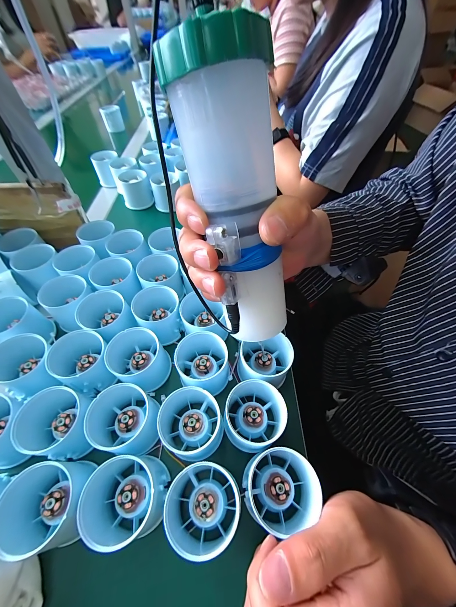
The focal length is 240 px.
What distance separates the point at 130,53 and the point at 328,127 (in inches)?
79.09

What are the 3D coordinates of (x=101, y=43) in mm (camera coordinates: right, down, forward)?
(-882, -1819, 1654)

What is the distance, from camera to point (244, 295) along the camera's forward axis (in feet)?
0.550

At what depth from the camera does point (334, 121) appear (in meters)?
0.418

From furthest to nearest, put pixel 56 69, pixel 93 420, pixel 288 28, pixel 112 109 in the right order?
pixel 56 69, pixel 288 28, pixel 112 109, pixel 93 420

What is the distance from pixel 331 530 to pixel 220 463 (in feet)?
0.341

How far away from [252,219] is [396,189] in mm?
282

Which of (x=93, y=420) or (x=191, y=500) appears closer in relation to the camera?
(x=191, y=500)

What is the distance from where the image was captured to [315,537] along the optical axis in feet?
0.440

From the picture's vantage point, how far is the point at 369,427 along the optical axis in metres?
0.367

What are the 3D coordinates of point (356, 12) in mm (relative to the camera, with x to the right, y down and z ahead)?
(210, -477, 388)

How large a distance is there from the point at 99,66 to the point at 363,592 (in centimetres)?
189.5

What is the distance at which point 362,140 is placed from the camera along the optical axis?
43.4 centimetres

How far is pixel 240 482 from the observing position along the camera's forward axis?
0.208 metres

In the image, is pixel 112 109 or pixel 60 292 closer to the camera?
pixel 60 292

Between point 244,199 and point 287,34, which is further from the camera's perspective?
point 287,34

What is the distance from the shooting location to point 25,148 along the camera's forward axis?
0.925 feet

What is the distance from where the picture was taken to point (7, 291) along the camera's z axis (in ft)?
0.937

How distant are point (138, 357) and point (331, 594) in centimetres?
21.2

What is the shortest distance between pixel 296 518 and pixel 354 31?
2.154ft

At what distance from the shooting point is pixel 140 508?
0.603 feet

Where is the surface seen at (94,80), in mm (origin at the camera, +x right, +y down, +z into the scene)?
(-665, -1113, 1178)

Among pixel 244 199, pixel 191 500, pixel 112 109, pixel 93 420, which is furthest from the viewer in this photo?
pixel 112 109
